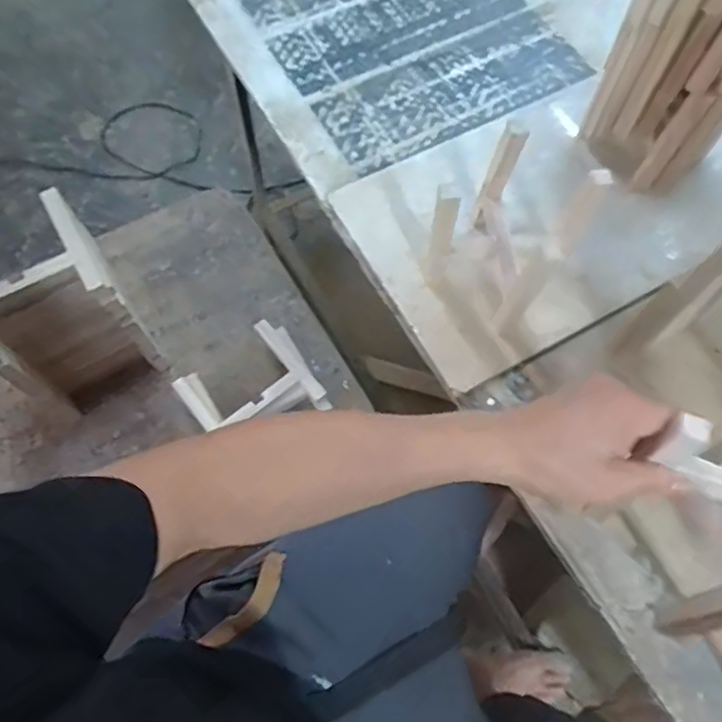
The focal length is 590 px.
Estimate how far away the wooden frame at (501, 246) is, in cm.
62.2
